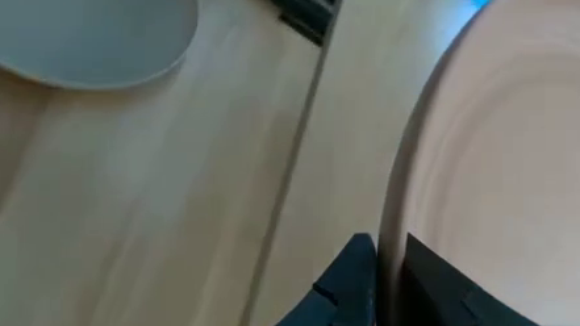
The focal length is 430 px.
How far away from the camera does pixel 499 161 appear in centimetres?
13.3

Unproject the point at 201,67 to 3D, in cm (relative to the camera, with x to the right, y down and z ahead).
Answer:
(-7.5, -8.3, 38.7)

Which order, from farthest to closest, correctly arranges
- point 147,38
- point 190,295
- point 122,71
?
point 147,38, point 122,71, point 190,295

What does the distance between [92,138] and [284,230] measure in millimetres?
190

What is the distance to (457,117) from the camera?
0.398 feet

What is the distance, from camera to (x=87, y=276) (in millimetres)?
288

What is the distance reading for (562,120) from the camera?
14.4cm

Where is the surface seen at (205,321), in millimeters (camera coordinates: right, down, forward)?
(-60, 115, 313)

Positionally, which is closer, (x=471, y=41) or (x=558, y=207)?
(x=471, y=41)

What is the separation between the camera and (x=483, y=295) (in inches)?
2.67

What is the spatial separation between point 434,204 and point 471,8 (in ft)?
1.07

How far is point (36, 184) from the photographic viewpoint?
293mm

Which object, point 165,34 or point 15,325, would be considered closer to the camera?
point 15,325

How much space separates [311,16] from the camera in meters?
0.46

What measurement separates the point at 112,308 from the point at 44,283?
0.139 feet

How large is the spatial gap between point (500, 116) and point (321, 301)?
0.319 feet

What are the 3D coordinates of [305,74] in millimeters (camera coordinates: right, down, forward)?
(18, -92, 449)

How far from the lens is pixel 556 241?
0.14m

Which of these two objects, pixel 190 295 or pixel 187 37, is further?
pixel 187 37

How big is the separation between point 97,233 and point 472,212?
25.4 centimetres

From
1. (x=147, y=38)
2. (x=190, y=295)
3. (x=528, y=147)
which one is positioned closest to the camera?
(x=528, y=147)

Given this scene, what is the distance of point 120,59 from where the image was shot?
0.35m

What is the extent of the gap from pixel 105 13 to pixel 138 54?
0.132 feet
